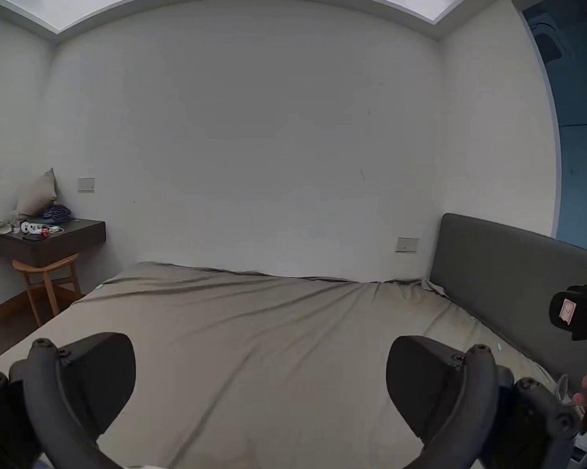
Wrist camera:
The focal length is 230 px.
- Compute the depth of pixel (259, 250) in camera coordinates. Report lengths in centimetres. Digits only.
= 128.1
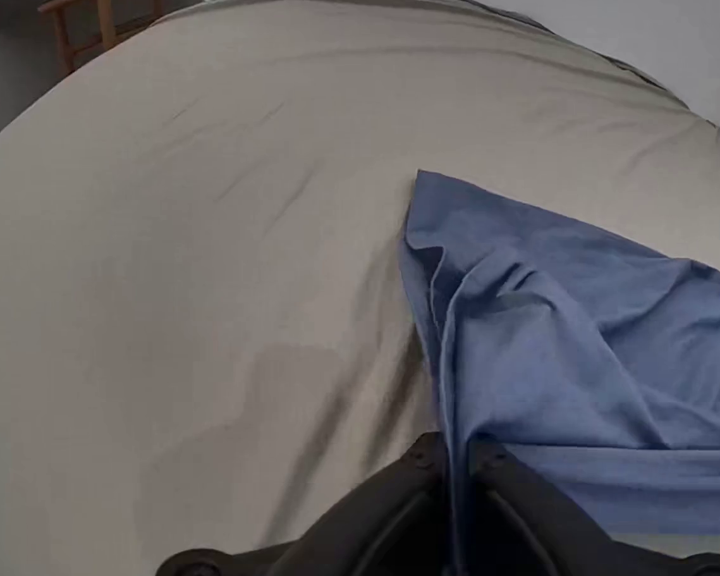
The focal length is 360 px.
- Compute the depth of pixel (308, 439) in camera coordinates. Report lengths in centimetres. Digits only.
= 19.1
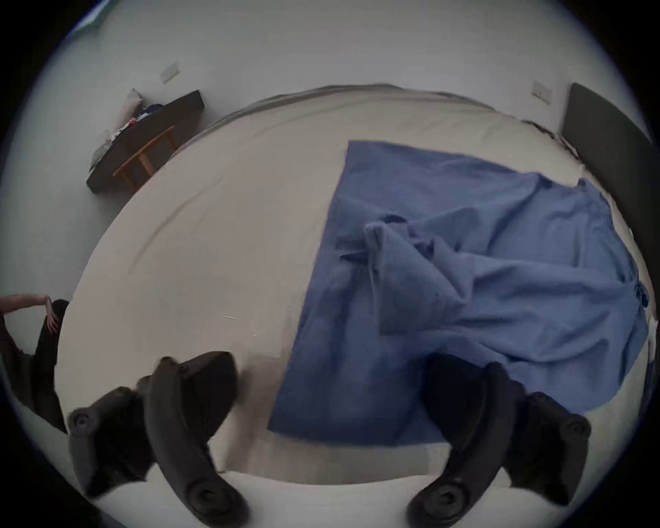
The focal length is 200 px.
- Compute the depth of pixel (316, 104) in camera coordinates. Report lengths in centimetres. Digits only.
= 39.5
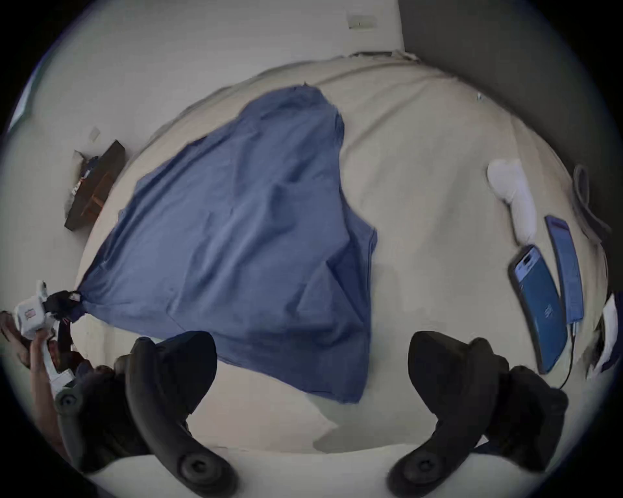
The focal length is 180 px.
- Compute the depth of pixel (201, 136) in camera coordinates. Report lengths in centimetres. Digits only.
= 40.2
